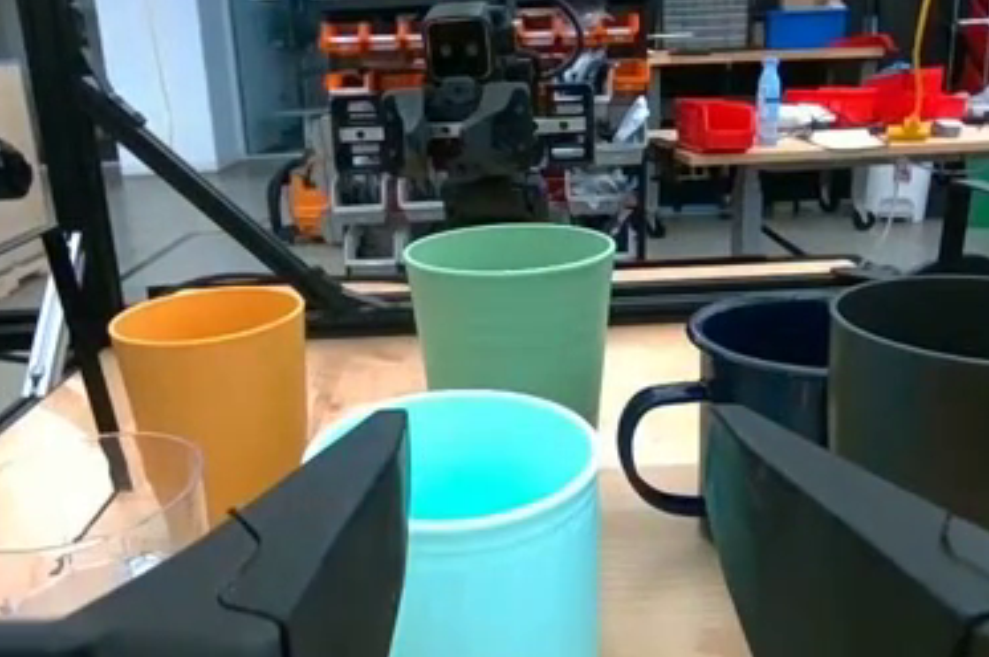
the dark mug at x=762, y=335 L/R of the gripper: right
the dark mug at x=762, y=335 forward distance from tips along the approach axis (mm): 255
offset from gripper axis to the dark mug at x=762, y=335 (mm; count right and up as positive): (118, -94)
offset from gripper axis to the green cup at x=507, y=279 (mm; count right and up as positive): (2, -48)
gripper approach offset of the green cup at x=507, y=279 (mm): 196
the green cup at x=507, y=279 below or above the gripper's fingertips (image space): above
